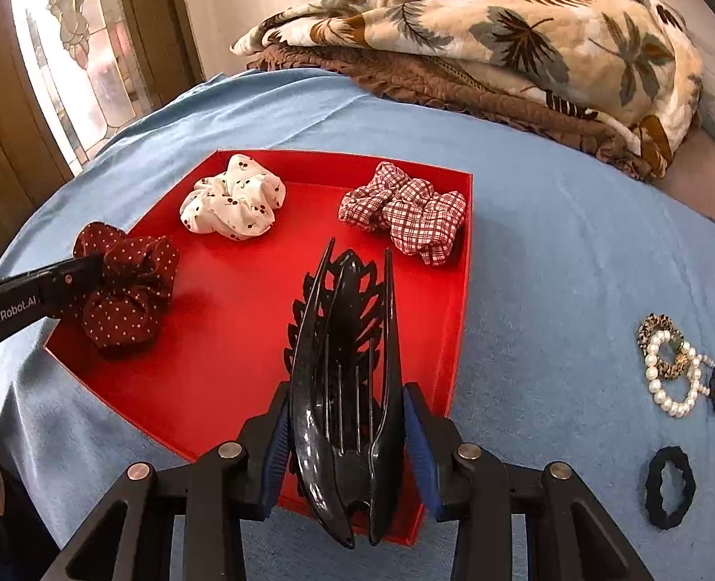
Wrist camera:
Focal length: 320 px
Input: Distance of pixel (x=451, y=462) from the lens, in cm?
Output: 7.0 centimeters
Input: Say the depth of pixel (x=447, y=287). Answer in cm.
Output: 19.0 centimeters
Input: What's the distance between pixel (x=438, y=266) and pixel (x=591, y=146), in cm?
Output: 39.4 centimeters
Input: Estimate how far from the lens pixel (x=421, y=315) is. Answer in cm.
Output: 17.9 centimeters
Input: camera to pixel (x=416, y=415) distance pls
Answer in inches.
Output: 3.6 inches
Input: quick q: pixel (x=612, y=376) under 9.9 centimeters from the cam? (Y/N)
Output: N
